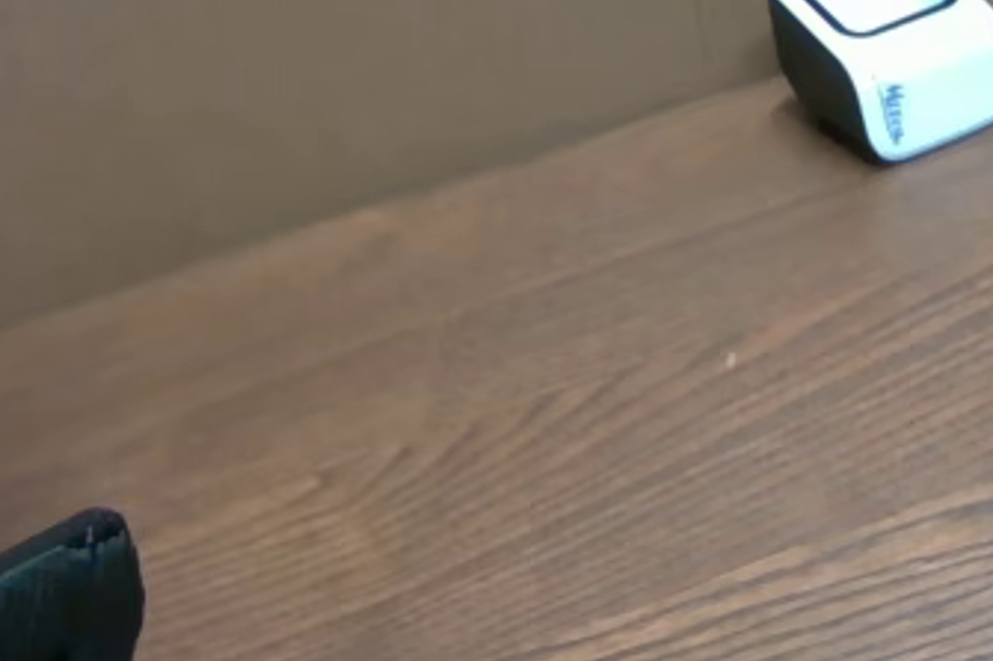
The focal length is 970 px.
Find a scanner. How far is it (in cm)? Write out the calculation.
Pixel: (890, 45)
Endpoints: (790, 83), (983, 0)
Size in the image = √((983 - 790)² + (83 - 0)²) = 210 px
Physical size ≈ 11.1 cm
Depth = focal length × physical size / size in the image = 970 × 11.1 / 210 = 51.3 cm
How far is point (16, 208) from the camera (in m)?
0.60
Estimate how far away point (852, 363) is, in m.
0.38
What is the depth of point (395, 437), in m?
0.41
